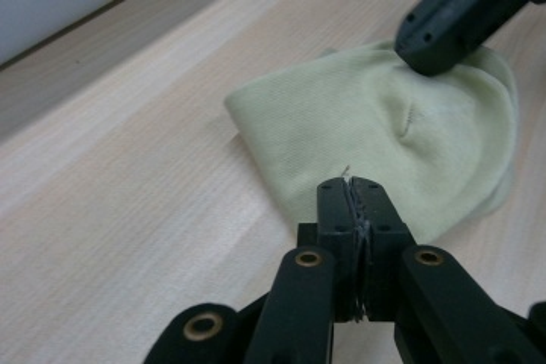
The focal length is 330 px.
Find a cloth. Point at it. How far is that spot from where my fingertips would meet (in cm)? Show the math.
Where the fingertips would meet: pixel (349, 204), depth ~ 11.4 cm
Cloth: pixel (345, 116), depth ~ 11.2 cm
Ahead = object depth - fingertip depth = 11.2 - 11.4 = -0.2 cm
Right of the fingertips ~ -0.2 cm
Down from the fingertips ~ -3.0 cm
Straight-line distance = sqrt(ahead**2 + right**2 + down**2) = sqrt((-0.2)**2 + (-0.2)**2 + (-3.0)**2) = 3.0 cm
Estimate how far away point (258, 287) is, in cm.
10.8
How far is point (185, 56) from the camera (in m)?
0.15
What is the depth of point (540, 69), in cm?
16.7
